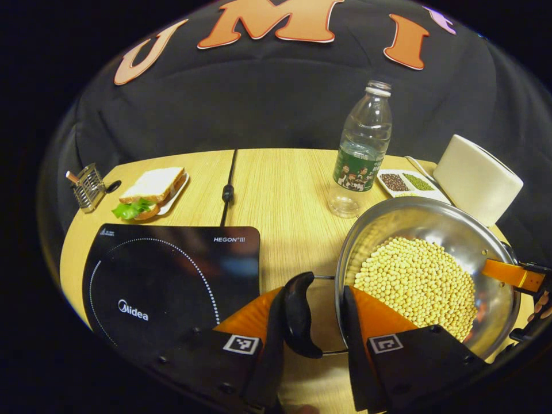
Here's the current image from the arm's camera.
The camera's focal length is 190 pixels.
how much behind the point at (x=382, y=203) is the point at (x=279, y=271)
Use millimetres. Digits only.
30
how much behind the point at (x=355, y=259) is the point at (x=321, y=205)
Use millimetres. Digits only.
123
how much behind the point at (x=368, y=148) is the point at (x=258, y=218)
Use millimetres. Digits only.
95
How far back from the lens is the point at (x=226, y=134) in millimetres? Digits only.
504
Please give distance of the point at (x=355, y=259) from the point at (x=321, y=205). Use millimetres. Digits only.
140
